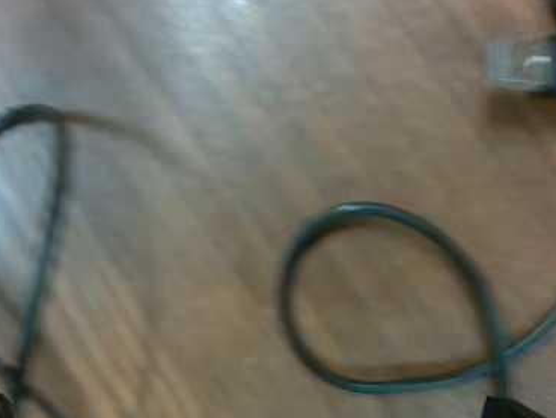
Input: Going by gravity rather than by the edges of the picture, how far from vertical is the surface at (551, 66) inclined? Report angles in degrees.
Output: 78 degrees.
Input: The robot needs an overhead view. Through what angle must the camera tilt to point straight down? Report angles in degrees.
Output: 4 degrees.
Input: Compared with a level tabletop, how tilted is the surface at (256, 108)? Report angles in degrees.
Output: 0 degrees.
